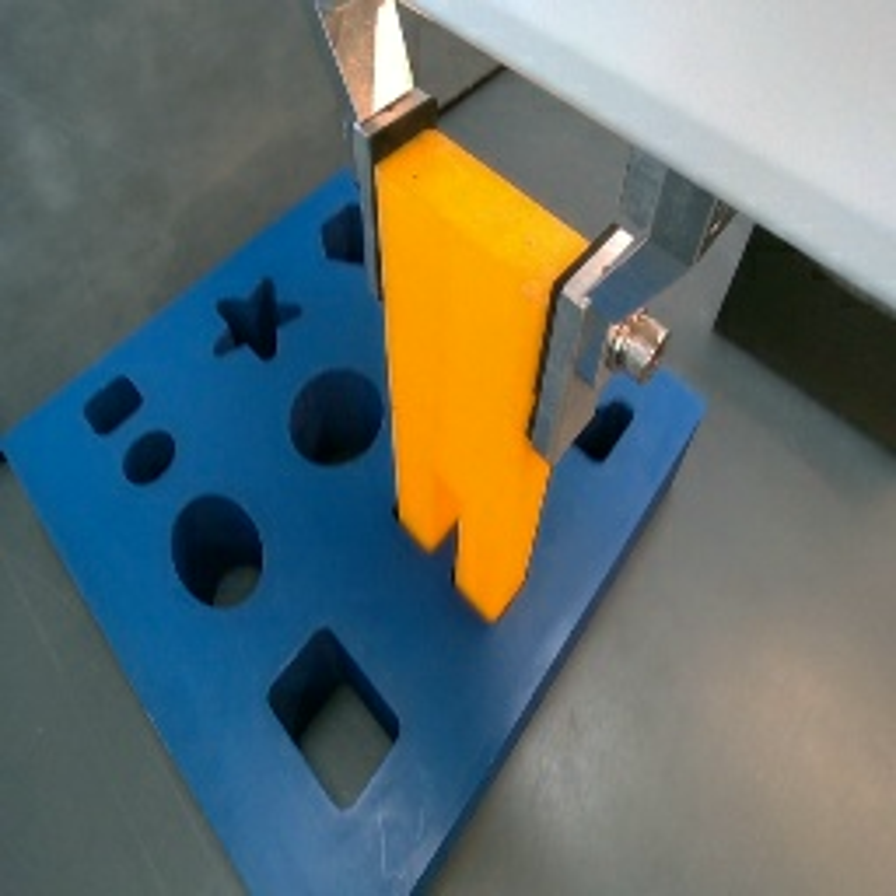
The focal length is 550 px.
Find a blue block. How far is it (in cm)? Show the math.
Position in the image: (187, 456)
Endpoints: (65, 392), (543, 683)
Span in pixels = sqrt((543 - 65)^2 + (683 - 392)^2) = 560 px
Real span ≈ 23.6 cm
Depth = focal length * real span / span in pixels = 550 * 23.6 / 560 = 23.2 cm
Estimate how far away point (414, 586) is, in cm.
21.0
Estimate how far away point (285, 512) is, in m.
0.226
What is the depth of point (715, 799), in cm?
21.9
